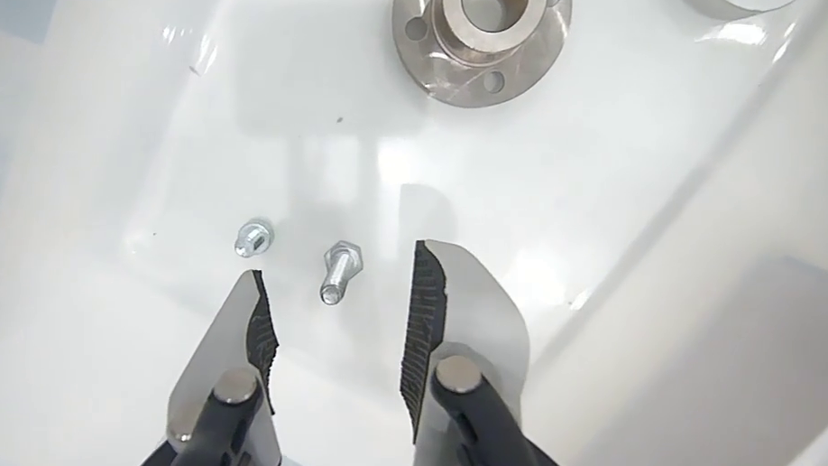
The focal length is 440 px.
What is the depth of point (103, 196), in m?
0.165
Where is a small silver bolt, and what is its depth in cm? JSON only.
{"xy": [345, 258], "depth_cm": 16.7}
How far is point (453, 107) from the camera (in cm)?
15.3
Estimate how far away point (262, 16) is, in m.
0.144
